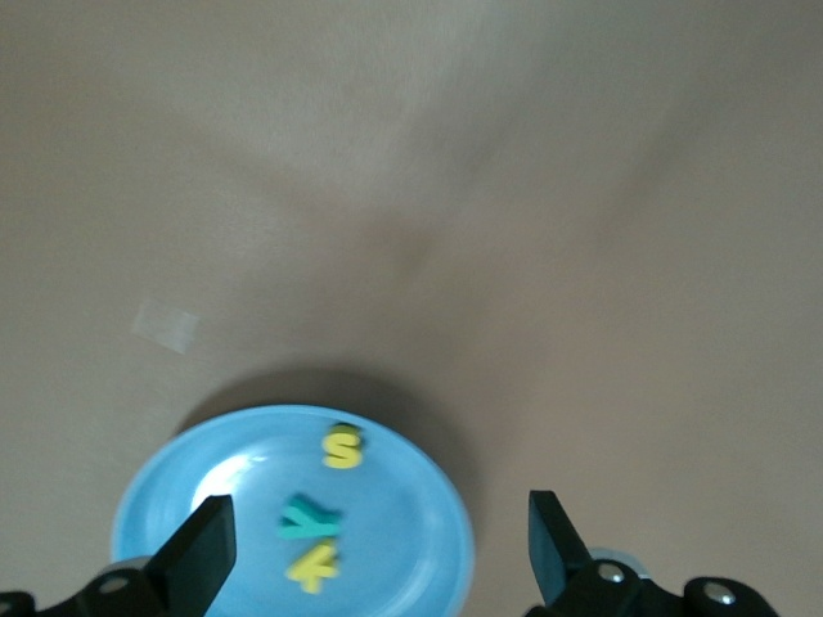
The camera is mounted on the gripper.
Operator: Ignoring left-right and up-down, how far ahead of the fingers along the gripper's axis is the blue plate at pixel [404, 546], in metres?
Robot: 0.131
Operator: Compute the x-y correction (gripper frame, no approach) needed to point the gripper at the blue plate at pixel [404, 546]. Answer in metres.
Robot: 0.003 right / 0.092 down
